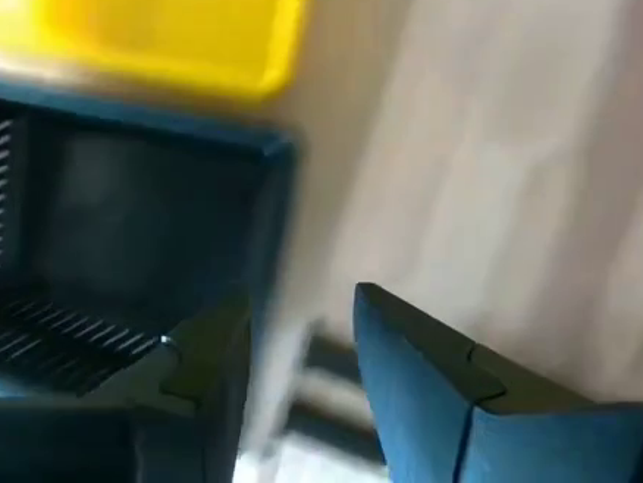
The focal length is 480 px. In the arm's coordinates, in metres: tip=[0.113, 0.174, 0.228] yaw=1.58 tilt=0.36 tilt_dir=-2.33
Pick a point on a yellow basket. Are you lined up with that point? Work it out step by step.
Yellow basket: at (184, 21)
Where the gripper would land: (372, 217)
Offset right in the picture ≈ -0.138 m
Offset up in the picture ≈ 0.143 m
Picture right, in the arm's axes = (cos(yaw), sin(yaw)) = (cos(1.58), sin(1.58)) = (-0.009, 1.000)
Picture up, in the arm's axes = (-sin(yaw), cos(yaw)) = (-1.000, -0.009)
Move = offset right · picture right + offset up · picture up = -0.138 · (-0.009, 1.000) + 0.143 · (-1.000, -0.009) = (-0.142, -0.139) m
New position = tip + move = (0.113, 0.174) + (-0.142, -0.139) = (-0.029, 0.035) m
Length of the move = √((-0.142)² + (-0.139)²) = 0.199 m
Lined up (within 0.02 m)? 0.199 ≥ 0.02, so no
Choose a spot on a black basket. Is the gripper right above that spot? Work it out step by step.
Black basket: at (82, 212)
Where the gripper would land: (372, 217)
Offset right in the picture ≈ -0.235 m
Offset up in the picture ≈ 0.000 m
Picture right, in the arm's axes = (cos(yaw), sin(yaw)) = (cos(1.58), sin(1.58)) = (-0.009, 1.000)
Picture up, in the arm's axes = (-sin(yaw), cos(yaw)) = (-1.000, -0.009)
Move = offset right · picture right + offset up · picture up = -0.235 · (-0.009, 1.000) + 0.000 · (-1.000, -0.009) = (0.002, -0.235) m
New position = tip + move = (0.113, 0.174) + (0.002, -0.235) = (0.115, -0.061) m
Length of the move = √(0.002² + (-0.235)²) = 0.235 m
Lined up (within 0.02 m)? 0.235 ≥ 0.02, so no
